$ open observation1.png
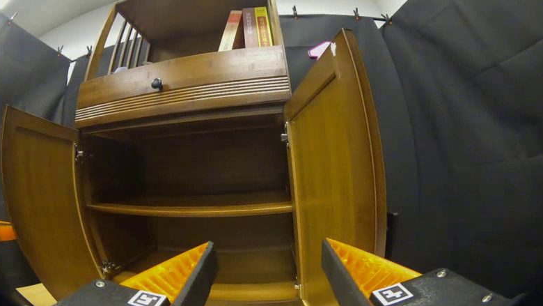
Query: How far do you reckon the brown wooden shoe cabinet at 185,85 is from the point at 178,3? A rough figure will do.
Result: roughly 22 in
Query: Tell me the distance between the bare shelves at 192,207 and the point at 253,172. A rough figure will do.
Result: roughly 14 in
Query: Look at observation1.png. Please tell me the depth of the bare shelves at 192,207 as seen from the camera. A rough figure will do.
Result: roughly 20 in
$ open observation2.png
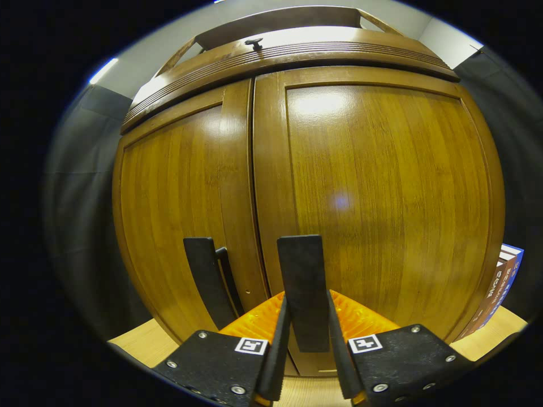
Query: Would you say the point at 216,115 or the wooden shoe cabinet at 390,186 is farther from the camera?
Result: the point at 216,115
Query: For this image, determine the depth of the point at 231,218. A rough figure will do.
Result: roughly 7 in
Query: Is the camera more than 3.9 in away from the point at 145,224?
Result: yes
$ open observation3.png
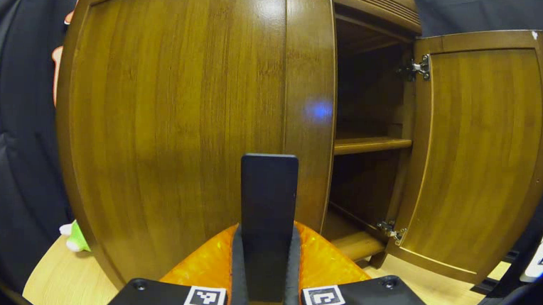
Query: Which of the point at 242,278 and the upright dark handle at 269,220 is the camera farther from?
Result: the upright dark handle at 269,220
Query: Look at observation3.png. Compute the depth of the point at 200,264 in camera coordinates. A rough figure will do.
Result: roughly 4 in
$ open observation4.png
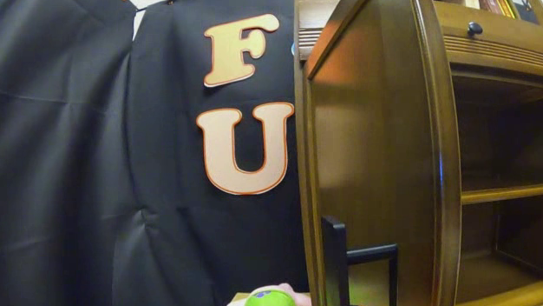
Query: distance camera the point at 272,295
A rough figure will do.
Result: roughly 25 in
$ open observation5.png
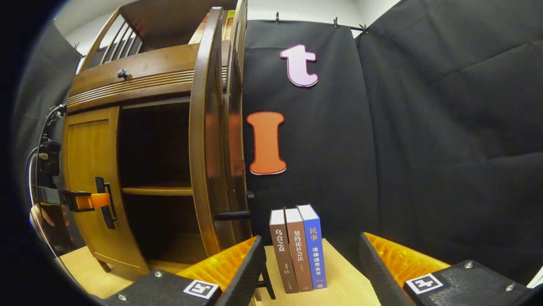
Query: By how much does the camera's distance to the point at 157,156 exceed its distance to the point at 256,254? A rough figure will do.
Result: roughly 26 in
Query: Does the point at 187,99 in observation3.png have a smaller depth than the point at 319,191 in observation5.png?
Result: yes
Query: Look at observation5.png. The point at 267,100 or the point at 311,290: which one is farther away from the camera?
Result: the point at 267,100
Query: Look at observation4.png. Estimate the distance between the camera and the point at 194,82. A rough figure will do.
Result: roughly 38 in
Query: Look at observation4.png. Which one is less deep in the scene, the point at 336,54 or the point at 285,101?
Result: the point at 336,54
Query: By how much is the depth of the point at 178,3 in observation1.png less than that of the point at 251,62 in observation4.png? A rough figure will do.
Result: 11 in
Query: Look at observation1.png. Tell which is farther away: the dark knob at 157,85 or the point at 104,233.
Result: the point at 104,233
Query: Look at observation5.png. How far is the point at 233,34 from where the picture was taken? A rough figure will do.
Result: roughly 19 in
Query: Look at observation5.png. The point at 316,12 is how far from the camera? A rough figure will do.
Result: roughly 66 in
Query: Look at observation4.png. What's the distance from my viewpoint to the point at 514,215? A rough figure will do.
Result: roughly 21 in
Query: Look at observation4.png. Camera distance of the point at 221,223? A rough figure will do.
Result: roughly 36 in
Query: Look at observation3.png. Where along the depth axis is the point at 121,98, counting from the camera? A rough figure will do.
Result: roughly 7 in
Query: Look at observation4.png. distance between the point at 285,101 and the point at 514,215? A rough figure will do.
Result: roughly 32 in
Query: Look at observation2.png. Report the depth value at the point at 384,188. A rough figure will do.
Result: roughly 5 in
